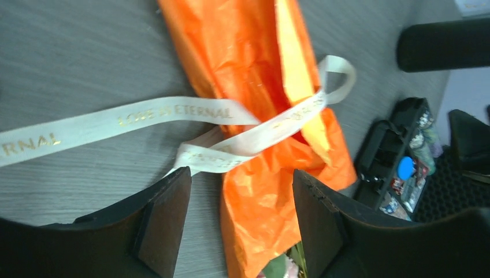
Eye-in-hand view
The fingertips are 140 mm off the table.
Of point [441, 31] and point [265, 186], point [441, 31] is higher.
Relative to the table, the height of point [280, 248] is 67 mm.
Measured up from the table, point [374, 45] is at 0 mm.
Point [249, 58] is 34 mm above the table.
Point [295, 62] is 84 mm above the table.
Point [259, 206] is 49 mm above the table.
